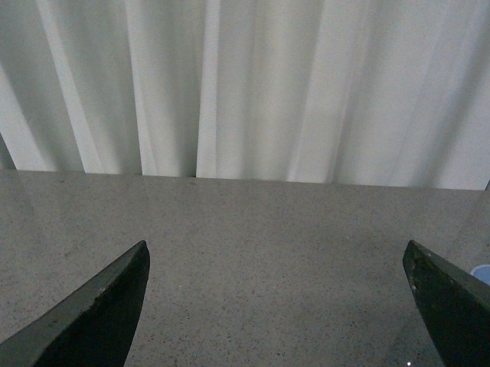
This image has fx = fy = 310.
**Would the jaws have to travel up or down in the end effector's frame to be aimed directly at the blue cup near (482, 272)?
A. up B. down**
B

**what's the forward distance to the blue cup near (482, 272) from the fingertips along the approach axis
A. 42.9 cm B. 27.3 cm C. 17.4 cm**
C

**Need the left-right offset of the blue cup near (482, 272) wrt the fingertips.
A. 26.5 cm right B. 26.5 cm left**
A

